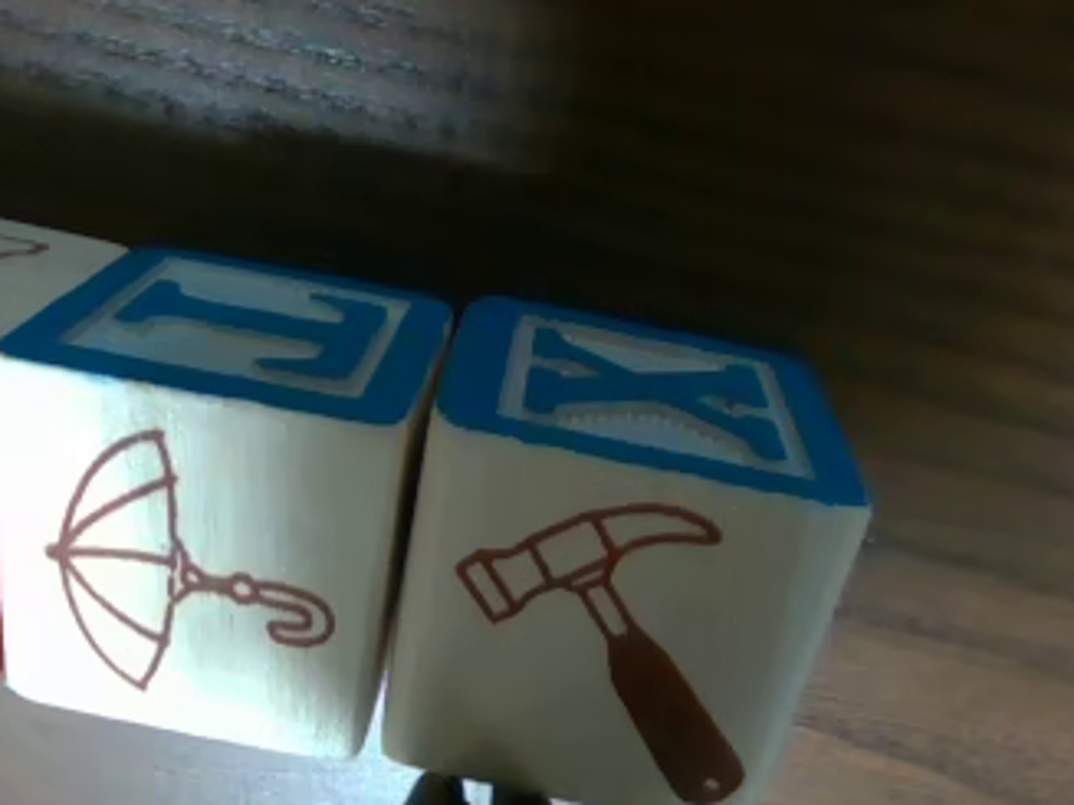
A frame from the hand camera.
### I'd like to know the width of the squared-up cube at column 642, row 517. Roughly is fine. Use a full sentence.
The width of the squared-up cube at column 642, row 517 is 30 millimeters.

